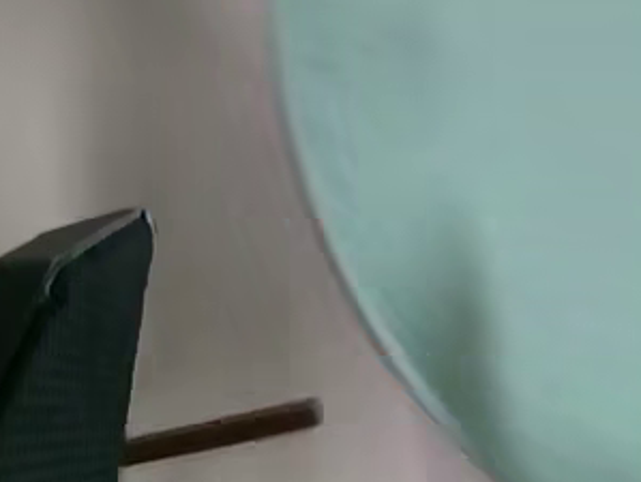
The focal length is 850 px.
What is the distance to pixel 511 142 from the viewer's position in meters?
0.166

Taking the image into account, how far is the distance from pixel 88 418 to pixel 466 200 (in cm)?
9.5

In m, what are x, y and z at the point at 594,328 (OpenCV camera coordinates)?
(0.052, 0.017, 0.162)

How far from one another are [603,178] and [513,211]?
27 millimetres

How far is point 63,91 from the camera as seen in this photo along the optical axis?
30.1 centimetres

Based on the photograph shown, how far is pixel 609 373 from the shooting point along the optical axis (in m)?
0.158

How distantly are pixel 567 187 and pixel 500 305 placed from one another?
0.030 m

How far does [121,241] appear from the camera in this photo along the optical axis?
9.2 centimetres

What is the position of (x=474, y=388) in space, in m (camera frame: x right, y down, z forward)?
(0.026, 0.025, 0.144)

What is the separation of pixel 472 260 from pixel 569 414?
0.104 ft

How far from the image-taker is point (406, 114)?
0.532ft

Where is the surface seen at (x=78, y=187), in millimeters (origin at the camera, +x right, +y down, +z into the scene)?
(-83, -19, 295)

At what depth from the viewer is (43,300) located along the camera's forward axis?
0.240 feet

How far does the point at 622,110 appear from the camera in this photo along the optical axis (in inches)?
7.16

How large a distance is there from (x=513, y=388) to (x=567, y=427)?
1.2 centimetres

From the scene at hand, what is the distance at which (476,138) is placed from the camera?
163 mm

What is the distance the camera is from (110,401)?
0.087m
